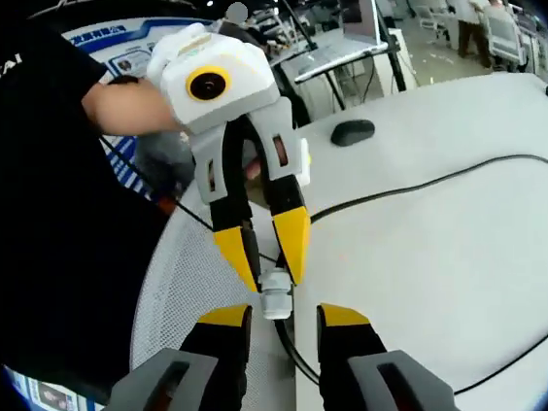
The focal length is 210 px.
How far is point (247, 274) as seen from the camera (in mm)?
131

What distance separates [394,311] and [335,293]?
80 millimetres

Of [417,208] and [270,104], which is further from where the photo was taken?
[417,208]

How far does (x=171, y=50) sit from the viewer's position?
0.099m

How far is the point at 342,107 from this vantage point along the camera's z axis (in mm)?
1361

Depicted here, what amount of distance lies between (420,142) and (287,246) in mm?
353

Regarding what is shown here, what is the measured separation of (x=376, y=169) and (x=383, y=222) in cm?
11.0

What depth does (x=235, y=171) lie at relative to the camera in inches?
6.17

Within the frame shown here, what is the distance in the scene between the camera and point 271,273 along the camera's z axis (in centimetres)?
12.6

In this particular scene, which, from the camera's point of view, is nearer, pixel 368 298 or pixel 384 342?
pixel 384 342

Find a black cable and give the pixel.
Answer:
(291, 349)

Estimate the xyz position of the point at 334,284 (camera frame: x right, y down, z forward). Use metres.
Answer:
(0.078, 0.102, 0.245)

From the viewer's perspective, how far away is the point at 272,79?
11.8cm

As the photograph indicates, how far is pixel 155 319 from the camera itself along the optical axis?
187 mm

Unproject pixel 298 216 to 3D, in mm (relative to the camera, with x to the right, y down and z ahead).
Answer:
(15, 6, 124)

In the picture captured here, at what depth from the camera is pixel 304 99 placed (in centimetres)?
167.1

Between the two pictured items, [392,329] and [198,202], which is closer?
[392,329]

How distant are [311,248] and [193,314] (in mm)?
189

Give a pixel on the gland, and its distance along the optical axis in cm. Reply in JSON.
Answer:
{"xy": [276, 296], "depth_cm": 12.0}
